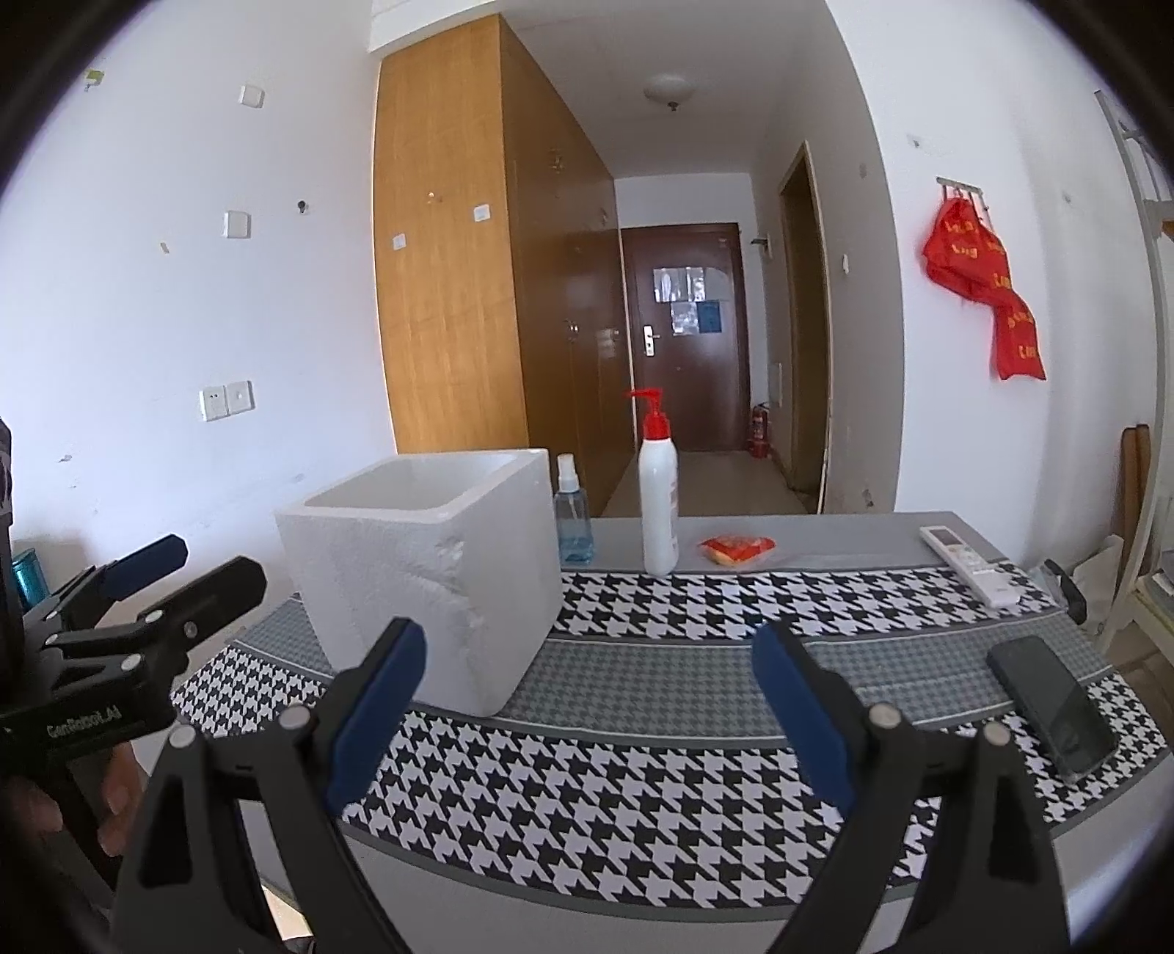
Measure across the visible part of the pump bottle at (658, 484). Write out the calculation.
True size ≈ 19.0 cm
Edge pixels: (650, 388), (666, 574)
Size in the image = √((666 - 650)² + (574 - 388)²) = 187 px
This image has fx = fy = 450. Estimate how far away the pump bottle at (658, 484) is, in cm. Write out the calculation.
Depth = focal length · true size / size in the image = 450 · 19.0 / 187 = 45.7 cm
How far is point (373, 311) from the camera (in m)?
1.431
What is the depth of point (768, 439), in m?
3.404
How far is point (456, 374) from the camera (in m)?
1.485
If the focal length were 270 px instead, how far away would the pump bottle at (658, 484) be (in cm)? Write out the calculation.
Depth = focal length · true size / size in the image = 270 · 19.0 / 187 = 27.4 cm
